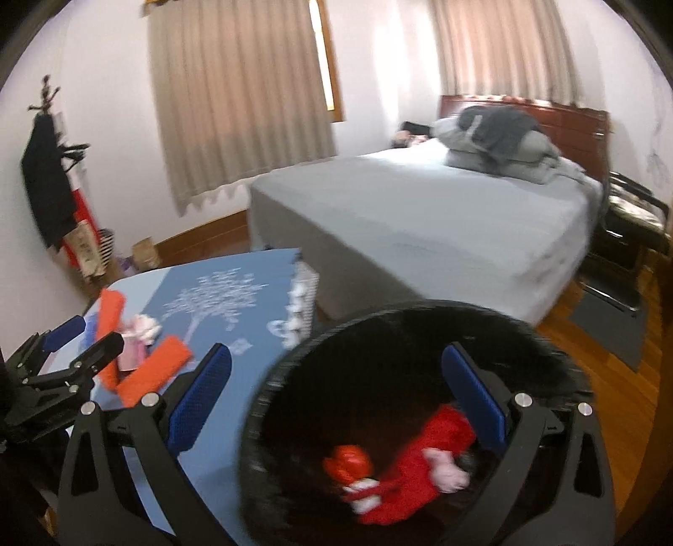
* **depth of the point at (218, 94):** 152.7 cm.
* **excess range of the point at (292, 164) relative to the point at (214, 454):** 194.3 cm.
* **closer to viewer the point at (210, 81) vs the point at (483, 469):** The point at (483, 469).
* **the point at (483, 190) vs the point at (256, 460) farther:** The point at (483, 190).
* **the point at (214, 454) → the point at (218, 94) length:** 227.9 cm.
